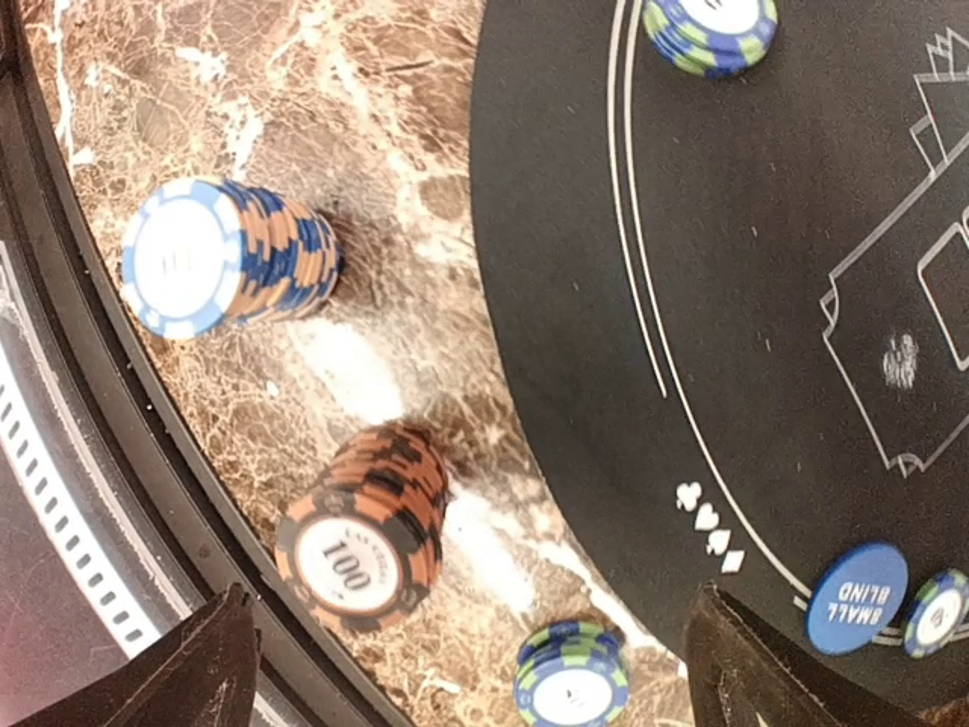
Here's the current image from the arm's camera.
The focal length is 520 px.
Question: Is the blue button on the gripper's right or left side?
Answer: right

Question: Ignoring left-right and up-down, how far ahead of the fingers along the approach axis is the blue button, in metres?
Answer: 0.033 m

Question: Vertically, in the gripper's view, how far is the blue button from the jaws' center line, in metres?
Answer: 0.055 m down

